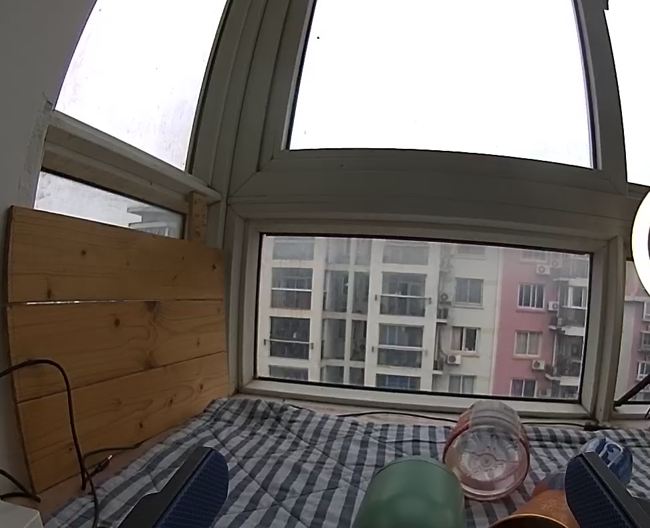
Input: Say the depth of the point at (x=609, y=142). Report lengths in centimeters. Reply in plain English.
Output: Along the camera's viewing axis, the point at (x=609, y=142) is 60.4 centimeters out.
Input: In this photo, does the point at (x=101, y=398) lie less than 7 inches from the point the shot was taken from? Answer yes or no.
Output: no
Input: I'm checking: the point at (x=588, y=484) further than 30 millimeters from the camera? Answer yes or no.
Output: yes
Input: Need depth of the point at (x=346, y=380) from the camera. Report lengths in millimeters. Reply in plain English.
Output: The distance from the camera to the point at (x=346, y=380) is 747 millimeters.
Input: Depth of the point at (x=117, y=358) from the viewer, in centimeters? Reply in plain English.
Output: The estimated depth of the point at (x=117, y=358) from the camera is 44.5 centimeters.
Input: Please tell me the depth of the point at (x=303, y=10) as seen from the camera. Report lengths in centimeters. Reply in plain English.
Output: Measured from the camera, the point at (x=303, y=10) is 77.9 centimeters away.
